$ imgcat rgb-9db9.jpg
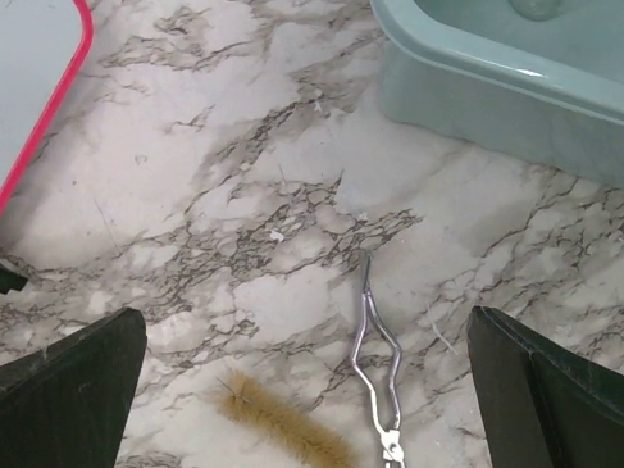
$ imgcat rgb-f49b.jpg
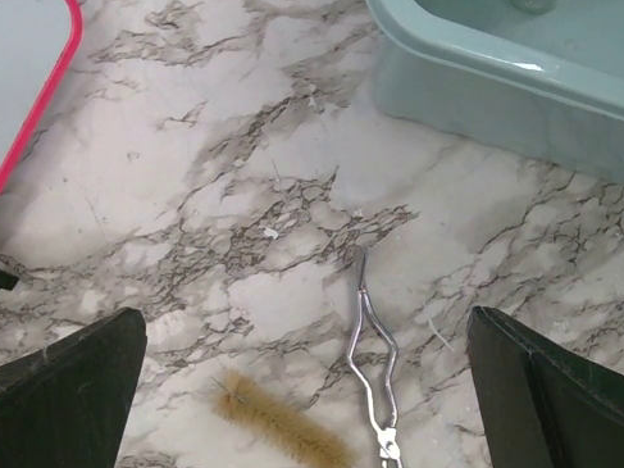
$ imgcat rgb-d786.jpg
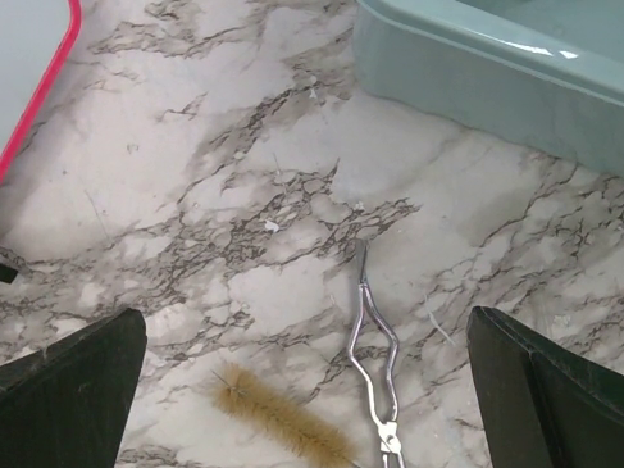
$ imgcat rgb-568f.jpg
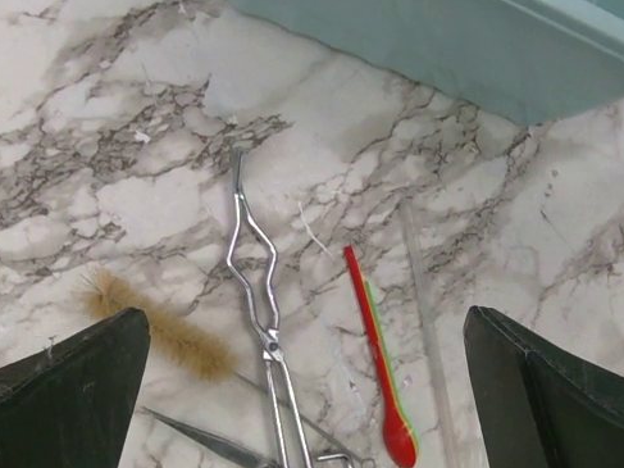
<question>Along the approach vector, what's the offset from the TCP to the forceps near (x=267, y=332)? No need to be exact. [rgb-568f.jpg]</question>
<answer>Approximately 9 cm.</answer>
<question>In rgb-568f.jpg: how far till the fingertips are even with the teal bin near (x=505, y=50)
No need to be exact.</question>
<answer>Approximately 20 cm.</answer>
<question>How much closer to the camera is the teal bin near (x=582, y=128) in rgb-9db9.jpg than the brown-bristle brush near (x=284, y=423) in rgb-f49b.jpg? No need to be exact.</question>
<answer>5 cm.</answer>
